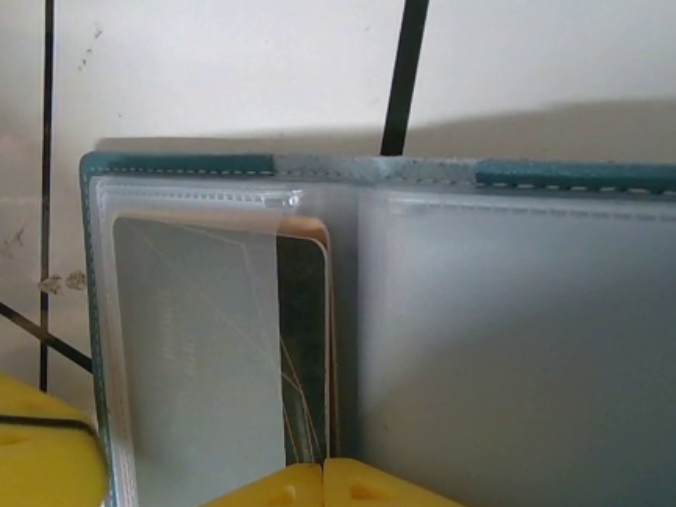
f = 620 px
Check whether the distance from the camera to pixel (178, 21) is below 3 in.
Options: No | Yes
No
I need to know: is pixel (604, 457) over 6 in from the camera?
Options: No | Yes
No
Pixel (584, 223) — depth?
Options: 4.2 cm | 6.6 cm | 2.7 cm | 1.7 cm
6.6 cm
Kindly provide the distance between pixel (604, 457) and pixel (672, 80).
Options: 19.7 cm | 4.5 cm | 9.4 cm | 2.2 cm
4.5 cm
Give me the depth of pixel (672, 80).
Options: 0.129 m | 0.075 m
0.075 m
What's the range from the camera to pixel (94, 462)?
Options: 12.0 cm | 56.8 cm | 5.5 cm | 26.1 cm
12.0 cm
